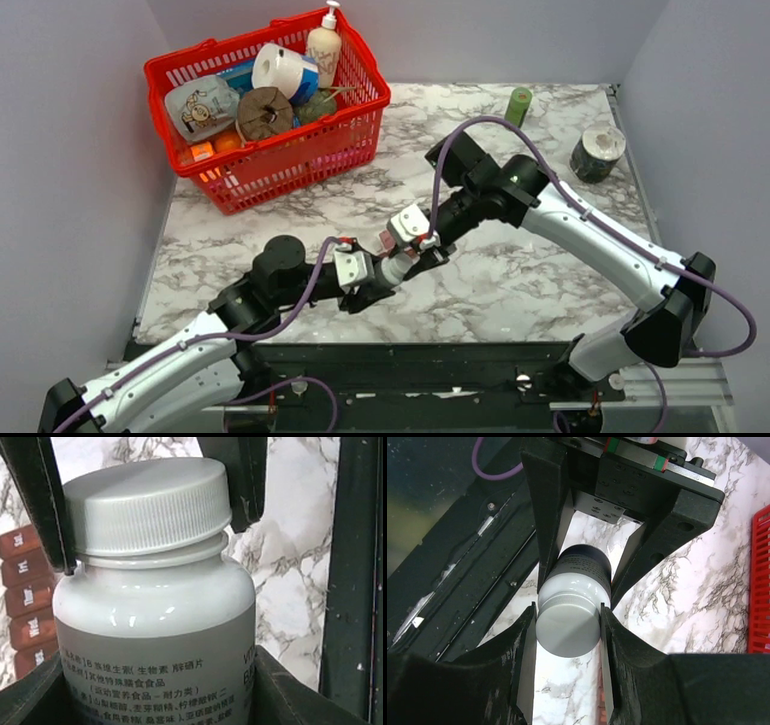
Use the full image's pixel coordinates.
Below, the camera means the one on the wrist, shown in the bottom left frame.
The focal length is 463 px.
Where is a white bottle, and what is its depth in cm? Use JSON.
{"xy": [155, 665], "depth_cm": 9.6}
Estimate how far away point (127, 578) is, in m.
0.097
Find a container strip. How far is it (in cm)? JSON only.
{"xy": [27, 598], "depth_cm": 36.0}
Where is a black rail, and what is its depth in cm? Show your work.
Position in the image: (362, 511)
Edge pixels: (334, 513), (376, 515)
Span in the image = sqrt((376 - 334)^2 + (515 - 513)^2) = 42 px
Physical span: about 3.5 cm
Depth = focal length * physical span / span in the image = 463 * 3.5 / 42 = 38.6 cm
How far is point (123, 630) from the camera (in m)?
0.094
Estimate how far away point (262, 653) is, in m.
0.135
